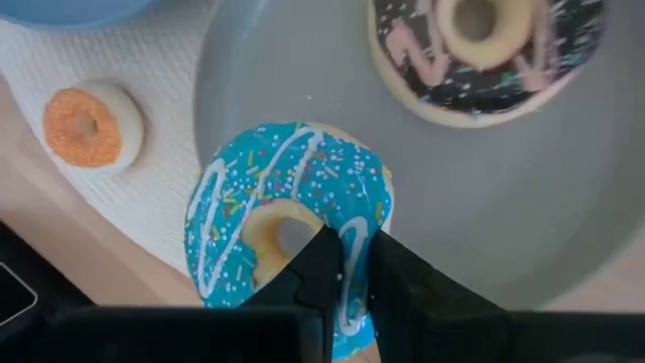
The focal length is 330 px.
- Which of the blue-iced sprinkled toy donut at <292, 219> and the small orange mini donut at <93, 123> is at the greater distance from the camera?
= small orange mini donut
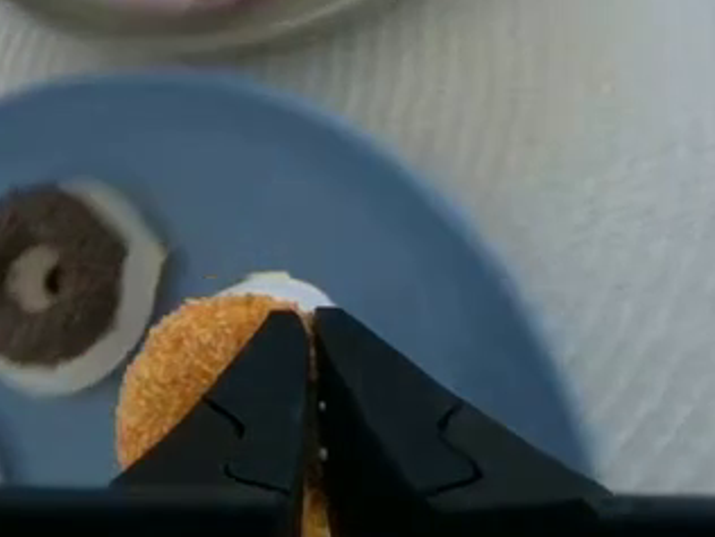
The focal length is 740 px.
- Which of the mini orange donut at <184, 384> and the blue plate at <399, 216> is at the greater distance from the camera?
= blue plate
